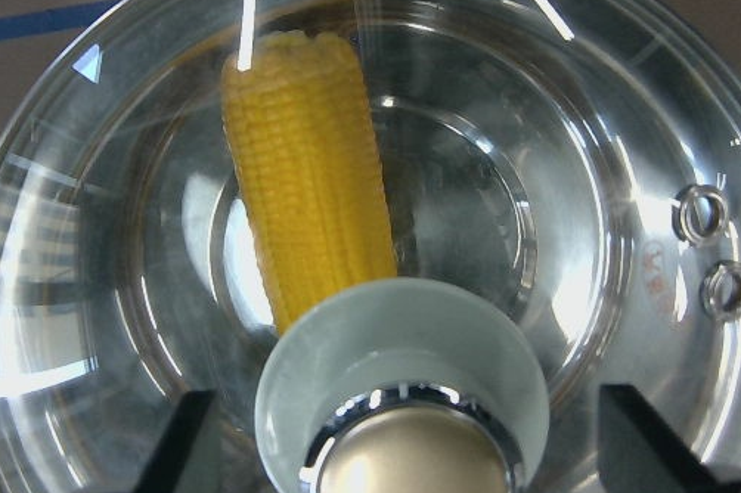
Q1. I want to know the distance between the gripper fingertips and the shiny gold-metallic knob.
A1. 1.7 cm

